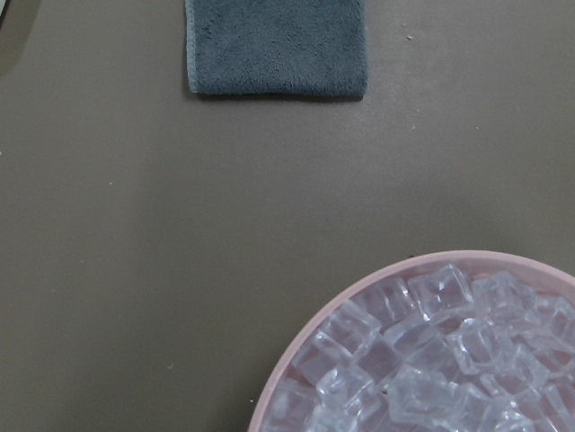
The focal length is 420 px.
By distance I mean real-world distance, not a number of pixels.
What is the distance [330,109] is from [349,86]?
20 mm

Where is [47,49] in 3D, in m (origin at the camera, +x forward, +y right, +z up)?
(0.285, -0.166, 0.114)

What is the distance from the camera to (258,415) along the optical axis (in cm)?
17.0

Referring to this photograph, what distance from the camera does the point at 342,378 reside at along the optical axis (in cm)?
20.3

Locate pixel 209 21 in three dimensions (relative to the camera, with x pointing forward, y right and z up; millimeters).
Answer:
(285, -54, 133)

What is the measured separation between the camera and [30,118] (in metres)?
0.278

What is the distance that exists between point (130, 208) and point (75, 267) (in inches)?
2.00

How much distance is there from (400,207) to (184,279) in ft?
0.501

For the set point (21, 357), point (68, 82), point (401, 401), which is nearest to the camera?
point (401, 401)

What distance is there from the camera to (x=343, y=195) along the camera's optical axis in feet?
0.934

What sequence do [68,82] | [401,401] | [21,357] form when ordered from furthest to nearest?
[68,82] > [21,357] > [401,401]

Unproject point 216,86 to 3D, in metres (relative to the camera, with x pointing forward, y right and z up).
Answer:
(0.279, -0.048, 0.086)

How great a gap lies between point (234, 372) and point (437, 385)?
0.405 ft

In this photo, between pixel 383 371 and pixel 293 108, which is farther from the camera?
pixel 293 108

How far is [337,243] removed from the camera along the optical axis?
280 millimetres

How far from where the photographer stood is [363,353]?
0.671ft

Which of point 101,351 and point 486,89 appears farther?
point 486,89

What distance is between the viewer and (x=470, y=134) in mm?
296

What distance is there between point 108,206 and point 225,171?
0.080 m

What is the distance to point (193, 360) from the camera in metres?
0.264

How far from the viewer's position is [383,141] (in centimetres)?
29.2

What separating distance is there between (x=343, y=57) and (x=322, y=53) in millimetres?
14
